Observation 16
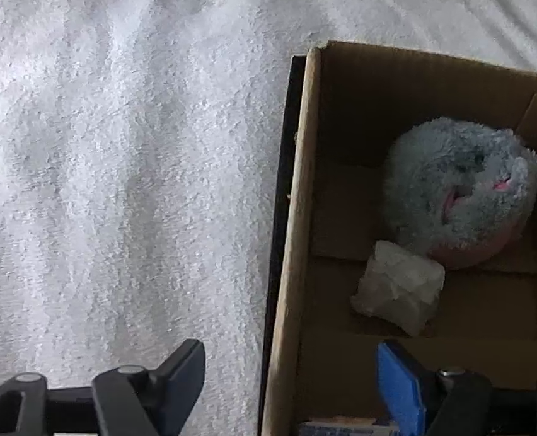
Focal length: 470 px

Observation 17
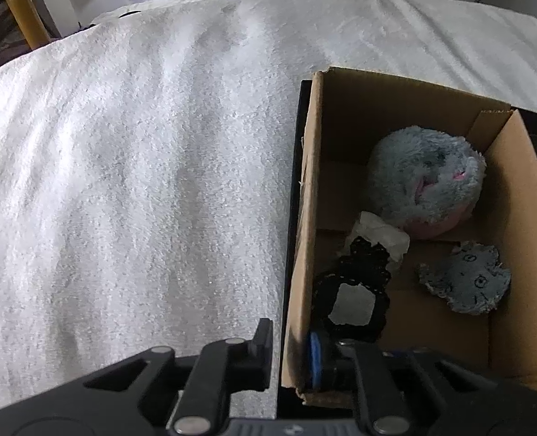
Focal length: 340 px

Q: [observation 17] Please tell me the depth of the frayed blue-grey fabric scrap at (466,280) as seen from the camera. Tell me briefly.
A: Somewhere near 18.3 centimetres.
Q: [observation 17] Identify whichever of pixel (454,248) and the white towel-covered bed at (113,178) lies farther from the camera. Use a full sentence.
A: The white towel-covered bed at (113,178) is the more distant one.
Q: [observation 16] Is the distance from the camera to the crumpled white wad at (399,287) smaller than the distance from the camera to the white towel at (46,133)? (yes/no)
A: Yes.
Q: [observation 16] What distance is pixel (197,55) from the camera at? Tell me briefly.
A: Close to 35.6 centimetres.
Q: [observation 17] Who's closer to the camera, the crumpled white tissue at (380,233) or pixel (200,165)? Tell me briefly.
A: Looks like the crumpled white tissue at (380,233).
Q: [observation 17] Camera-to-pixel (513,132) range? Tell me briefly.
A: Estimated at 17.8 centimetres.
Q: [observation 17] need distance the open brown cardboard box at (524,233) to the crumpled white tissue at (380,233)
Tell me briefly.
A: Just about 9.4 centimetres.
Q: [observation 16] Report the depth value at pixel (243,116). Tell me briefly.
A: About 31.3 centimetres from the camera.
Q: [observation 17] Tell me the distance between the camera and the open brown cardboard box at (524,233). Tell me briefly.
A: The depth is 16.3 centimetres.
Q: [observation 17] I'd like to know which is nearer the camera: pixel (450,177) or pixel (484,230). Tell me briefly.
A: Pixel (450,177), by the look of it.
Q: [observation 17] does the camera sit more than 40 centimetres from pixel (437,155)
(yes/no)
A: No.
